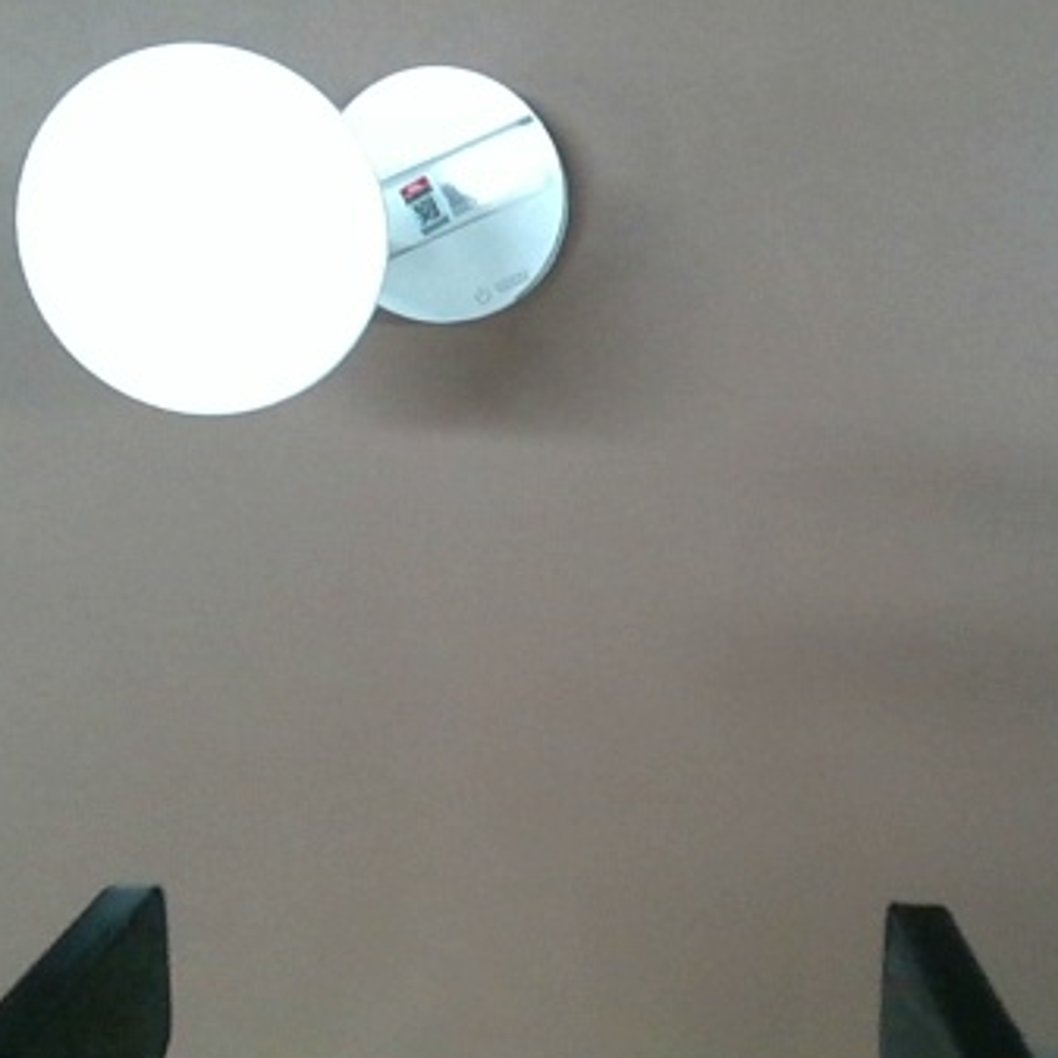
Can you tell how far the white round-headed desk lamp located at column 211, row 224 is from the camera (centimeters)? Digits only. 39.0
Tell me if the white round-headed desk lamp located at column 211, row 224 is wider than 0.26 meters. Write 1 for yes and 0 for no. 0
